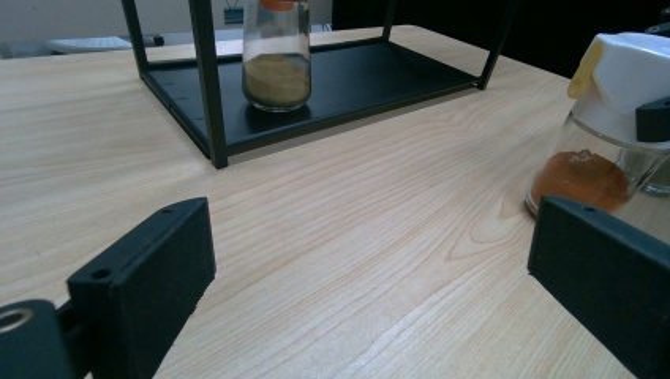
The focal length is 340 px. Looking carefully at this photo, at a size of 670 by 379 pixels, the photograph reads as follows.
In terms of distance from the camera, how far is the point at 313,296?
217 millimetres

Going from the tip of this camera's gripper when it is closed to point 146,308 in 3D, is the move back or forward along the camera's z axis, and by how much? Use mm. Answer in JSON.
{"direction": "back", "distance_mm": 48}

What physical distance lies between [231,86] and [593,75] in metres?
0.36

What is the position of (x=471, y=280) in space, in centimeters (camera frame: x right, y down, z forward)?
(9.6, 6.3, 24.0)

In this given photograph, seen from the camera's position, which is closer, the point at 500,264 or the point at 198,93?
the point at 500,264

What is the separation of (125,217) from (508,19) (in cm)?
53.3

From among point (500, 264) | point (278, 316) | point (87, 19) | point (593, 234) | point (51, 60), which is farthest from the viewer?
point (87, 19)

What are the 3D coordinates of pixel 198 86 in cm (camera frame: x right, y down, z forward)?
(-16.2, -12.3, 40.5)

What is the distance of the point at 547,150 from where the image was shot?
0.40 meters

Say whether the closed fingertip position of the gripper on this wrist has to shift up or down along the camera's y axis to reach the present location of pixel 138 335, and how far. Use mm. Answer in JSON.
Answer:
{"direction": "down", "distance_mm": 20}

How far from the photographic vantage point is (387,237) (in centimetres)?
26.5

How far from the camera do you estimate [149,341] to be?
67 mm

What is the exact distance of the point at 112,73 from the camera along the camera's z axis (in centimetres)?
44.3

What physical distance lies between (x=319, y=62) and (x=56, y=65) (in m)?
0.35

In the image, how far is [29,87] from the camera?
0.39 meters

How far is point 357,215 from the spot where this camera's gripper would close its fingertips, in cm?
16.8

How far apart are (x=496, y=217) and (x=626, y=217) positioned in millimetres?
135

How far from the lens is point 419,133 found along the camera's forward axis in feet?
1.33

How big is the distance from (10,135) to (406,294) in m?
0.38

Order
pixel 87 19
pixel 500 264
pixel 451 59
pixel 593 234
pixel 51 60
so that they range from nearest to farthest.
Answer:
1. pixel 593 234
2. pixel 500 264
3. pixel 51 60
4. pixel 451 59
5. pixel 87 19

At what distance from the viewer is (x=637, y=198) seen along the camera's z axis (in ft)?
1.13

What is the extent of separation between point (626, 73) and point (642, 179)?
3.48 inches

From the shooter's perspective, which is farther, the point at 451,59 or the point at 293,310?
the point at 451,59

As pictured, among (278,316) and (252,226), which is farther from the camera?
(252,226)

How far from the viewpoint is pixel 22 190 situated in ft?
0.86

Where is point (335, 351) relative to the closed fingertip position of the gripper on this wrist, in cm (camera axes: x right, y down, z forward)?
(-0.9, 8.3, 7.7)

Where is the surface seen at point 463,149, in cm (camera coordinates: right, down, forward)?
(14.5, -4.6, 38.7)
